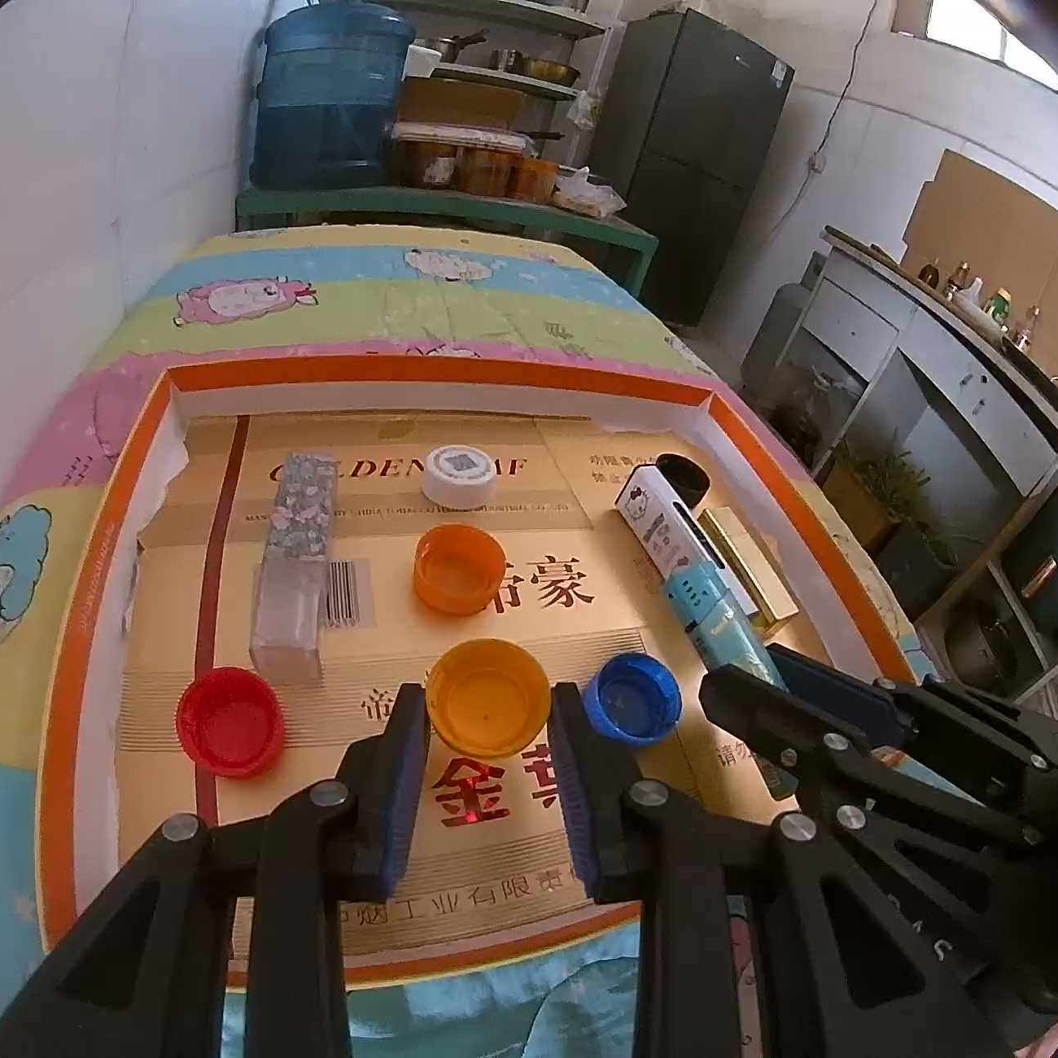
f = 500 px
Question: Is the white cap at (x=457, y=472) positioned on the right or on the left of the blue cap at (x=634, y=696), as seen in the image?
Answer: left

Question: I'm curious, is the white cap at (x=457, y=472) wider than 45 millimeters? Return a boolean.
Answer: false

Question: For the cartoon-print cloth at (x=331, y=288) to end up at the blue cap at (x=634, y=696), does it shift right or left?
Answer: right

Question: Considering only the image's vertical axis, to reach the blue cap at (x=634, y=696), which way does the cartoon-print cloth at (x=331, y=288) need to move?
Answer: down

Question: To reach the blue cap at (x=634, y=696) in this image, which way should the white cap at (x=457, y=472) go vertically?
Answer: down

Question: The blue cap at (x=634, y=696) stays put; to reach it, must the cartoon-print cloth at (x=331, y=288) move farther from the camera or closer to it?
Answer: closer

